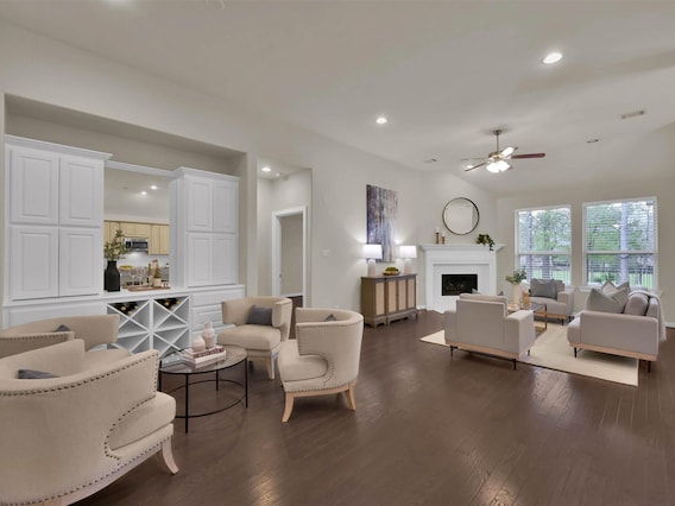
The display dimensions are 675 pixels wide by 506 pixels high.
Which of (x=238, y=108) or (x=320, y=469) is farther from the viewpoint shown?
(x=238, y=108)

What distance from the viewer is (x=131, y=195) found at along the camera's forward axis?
177 inches

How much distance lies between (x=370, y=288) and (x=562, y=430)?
379 centimetres

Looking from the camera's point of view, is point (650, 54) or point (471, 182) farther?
point (471, 182)

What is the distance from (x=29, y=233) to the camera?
10.4 ft

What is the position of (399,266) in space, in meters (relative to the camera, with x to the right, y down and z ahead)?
(1.36, 0.30, 7.30)

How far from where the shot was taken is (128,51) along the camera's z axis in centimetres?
336

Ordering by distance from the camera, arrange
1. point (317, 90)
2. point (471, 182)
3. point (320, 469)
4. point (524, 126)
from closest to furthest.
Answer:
point (320, 469), point (317, 90), point (524, 126), point (471, 182)

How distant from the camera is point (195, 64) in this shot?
3.56m

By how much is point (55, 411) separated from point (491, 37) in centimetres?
401

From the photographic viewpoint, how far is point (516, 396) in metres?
3.15

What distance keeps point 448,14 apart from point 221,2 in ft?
5.91

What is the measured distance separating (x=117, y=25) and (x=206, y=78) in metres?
1.00

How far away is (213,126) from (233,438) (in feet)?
12.0

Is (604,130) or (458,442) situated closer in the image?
(458,442)

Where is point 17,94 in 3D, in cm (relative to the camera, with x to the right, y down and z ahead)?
(-287, -142, 300)

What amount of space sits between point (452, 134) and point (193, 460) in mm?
5405

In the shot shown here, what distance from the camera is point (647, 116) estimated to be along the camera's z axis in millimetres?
4717

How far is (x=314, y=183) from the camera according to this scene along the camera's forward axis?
5625 mm

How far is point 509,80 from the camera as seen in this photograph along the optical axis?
371 centimetres

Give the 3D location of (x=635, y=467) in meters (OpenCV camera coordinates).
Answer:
(1.86, 1.34, 2.10)

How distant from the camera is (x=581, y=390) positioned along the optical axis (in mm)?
3271

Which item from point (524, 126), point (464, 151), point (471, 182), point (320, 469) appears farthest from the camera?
point (471, 182)
